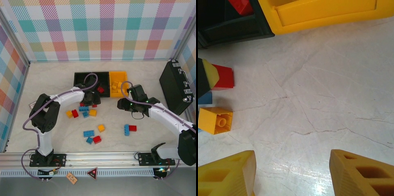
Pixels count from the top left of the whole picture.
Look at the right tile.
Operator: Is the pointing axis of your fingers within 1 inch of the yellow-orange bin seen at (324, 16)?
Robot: no
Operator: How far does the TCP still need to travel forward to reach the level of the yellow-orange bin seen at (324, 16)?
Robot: 4.2 inches
